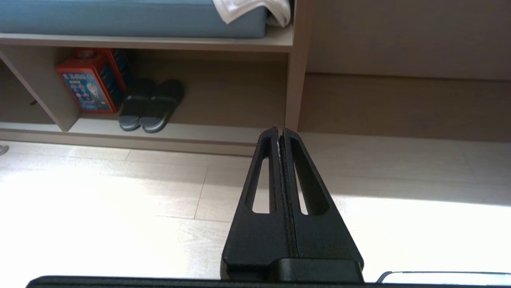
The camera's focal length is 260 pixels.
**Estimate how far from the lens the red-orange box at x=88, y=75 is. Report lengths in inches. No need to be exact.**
The depth of the red-orange box at x=88, y=75 is 34 inches.

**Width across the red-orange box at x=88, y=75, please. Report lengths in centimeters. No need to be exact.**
The true width of the red-orange box at x=88, y=75 is 16 centimeters.

